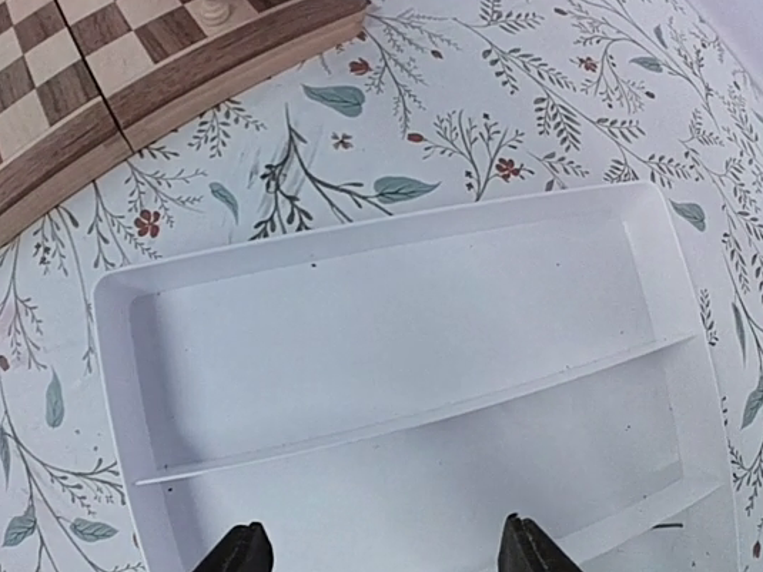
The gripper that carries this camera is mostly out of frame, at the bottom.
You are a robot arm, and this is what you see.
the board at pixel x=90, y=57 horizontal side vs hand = Left
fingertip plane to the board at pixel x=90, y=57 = 167 mm
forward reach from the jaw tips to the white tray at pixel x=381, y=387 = 109 mm
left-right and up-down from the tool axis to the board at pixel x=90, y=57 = Left: 144 mm and up: 113 mm
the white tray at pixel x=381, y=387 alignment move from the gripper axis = Right: 2 mm and down: 36 mm
